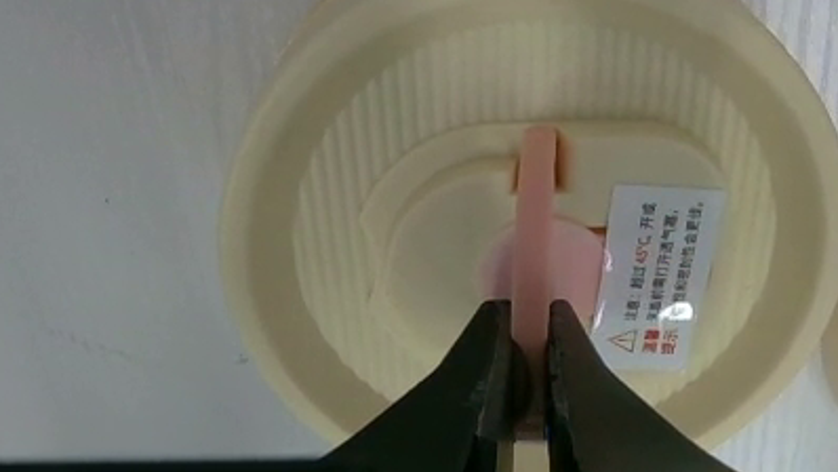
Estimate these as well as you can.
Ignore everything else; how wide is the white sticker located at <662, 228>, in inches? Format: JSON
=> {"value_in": 0.8}
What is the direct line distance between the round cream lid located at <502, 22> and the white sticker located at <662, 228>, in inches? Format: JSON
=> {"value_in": 1.8}
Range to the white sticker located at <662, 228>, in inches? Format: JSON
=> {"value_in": 5.9}
